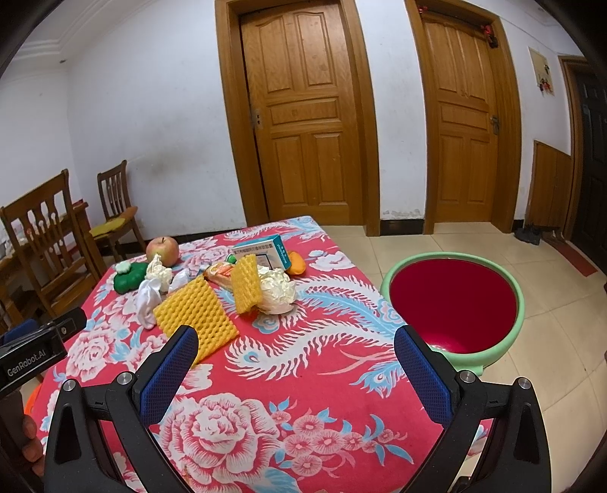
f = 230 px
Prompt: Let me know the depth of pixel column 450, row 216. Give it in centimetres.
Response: Approx. 169.6 cm

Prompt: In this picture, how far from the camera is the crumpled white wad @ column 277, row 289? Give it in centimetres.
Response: Approx. 27.1 cm

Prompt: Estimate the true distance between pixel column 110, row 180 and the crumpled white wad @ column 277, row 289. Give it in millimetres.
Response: Approx. 2167 mm

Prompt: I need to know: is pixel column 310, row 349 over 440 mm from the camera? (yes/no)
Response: No

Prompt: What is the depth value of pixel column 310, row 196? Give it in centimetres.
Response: Approx. 182.4 cm

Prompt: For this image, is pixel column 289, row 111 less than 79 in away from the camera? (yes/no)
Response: Yes

